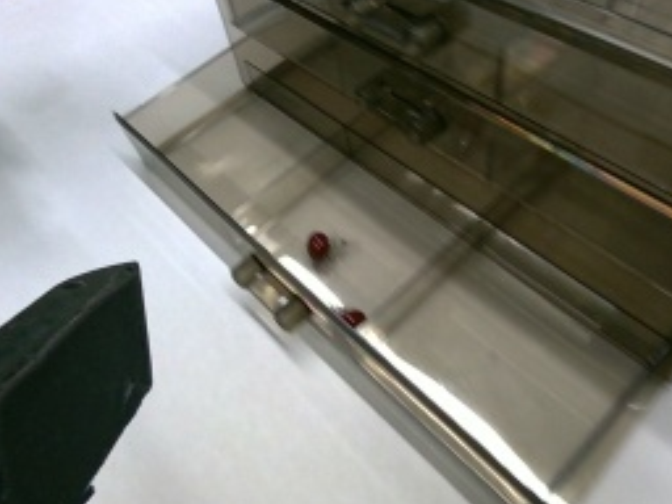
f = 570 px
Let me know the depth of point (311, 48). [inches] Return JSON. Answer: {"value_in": 8.7}
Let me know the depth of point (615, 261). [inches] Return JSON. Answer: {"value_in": 6.4}
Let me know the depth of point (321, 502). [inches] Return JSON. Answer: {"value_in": 6.8}
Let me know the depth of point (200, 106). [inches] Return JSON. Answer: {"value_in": 10.9}
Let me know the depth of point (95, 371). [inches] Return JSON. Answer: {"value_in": 3.1}
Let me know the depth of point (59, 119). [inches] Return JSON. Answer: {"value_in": 12.0}
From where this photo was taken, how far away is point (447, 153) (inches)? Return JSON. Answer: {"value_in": 7.6}
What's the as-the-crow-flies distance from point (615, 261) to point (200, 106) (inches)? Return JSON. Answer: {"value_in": 7.8}
